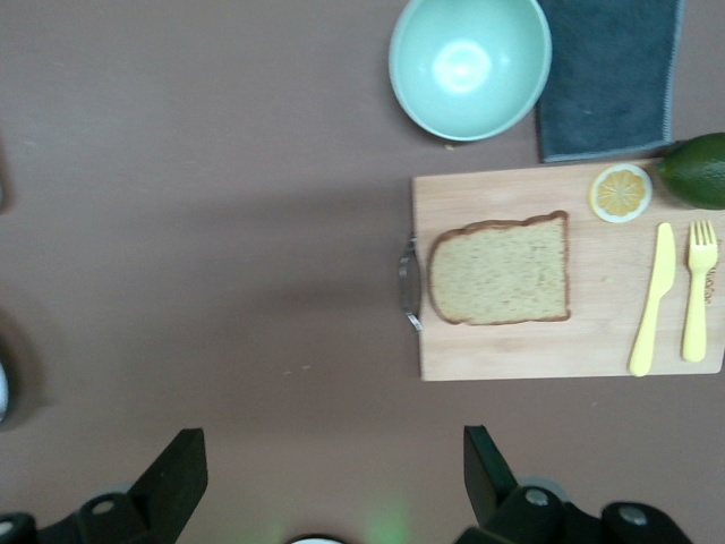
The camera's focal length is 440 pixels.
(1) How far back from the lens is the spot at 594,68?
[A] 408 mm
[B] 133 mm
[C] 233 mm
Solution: A
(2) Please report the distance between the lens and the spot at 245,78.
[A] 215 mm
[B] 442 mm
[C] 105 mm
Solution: B
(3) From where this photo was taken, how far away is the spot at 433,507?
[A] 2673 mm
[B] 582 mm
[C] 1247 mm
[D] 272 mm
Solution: B
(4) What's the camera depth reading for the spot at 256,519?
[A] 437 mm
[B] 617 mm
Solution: B
